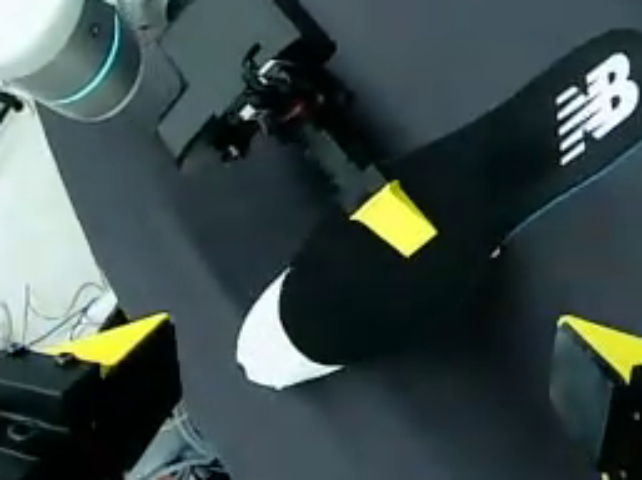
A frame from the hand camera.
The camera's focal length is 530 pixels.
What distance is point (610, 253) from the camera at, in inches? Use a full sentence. Point (610, 253) sits 17.6 inches from the camera.
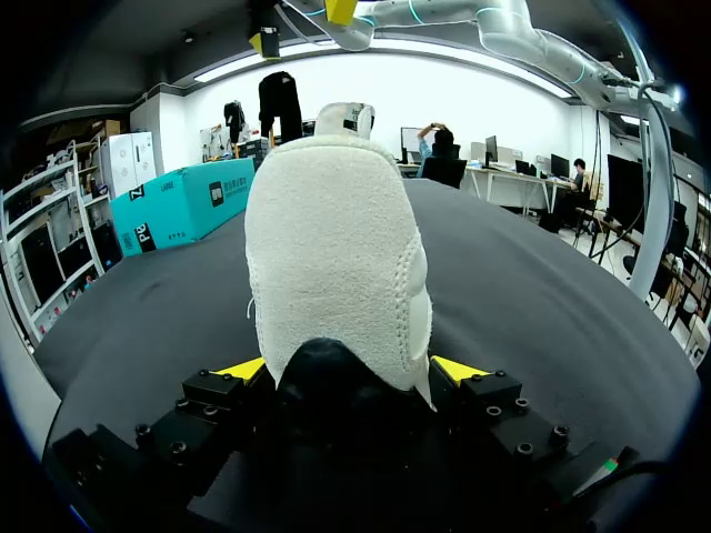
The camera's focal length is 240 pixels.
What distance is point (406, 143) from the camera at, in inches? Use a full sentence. Point (406, 143) sits 108.1 inches from the camera.
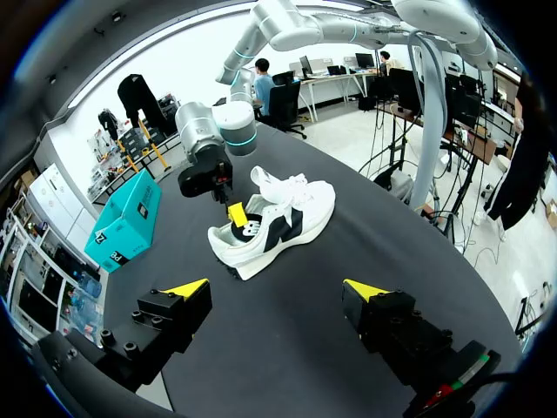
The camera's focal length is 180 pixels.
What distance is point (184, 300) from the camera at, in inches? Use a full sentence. Point (184, 300) sits 2.8 inches from the camera.
